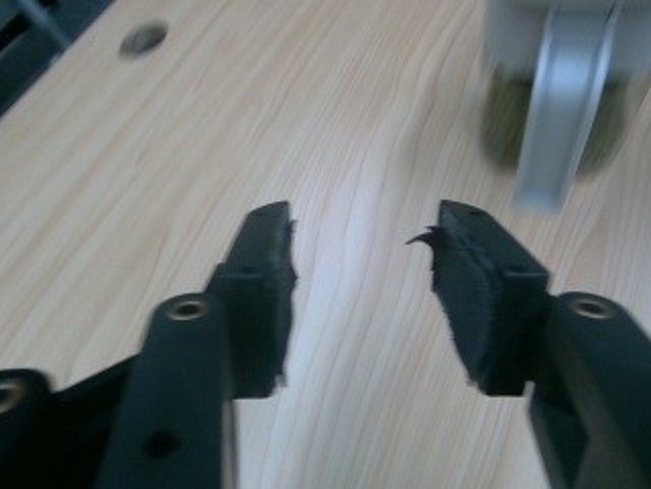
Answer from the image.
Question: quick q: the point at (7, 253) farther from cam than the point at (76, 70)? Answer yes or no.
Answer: No.

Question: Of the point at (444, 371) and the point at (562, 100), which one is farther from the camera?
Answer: point at (444, 371)

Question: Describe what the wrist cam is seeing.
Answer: An open black two-jaw gripper is over a pale wood-grain surface, with a blurry whitish object with a grey strip and a greenish-brown lower part at the top right.

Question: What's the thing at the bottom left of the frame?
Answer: a black gripper finger

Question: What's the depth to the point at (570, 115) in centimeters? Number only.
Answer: 15.5

